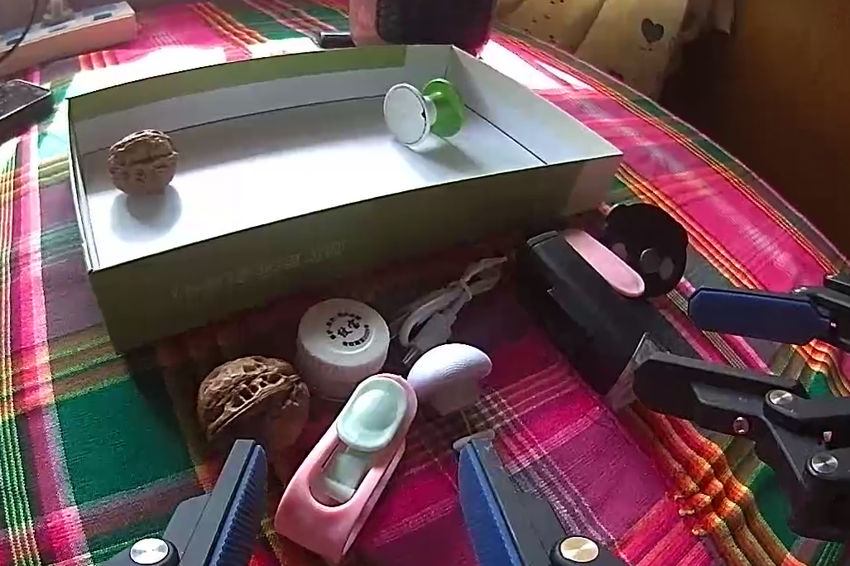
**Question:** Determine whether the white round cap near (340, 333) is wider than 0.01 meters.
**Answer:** yes

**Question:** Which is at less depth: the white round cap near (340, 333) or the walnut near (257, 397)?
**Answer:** the walnut

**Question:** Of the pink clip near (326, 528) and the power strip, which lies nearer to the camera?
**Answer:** the pink clip

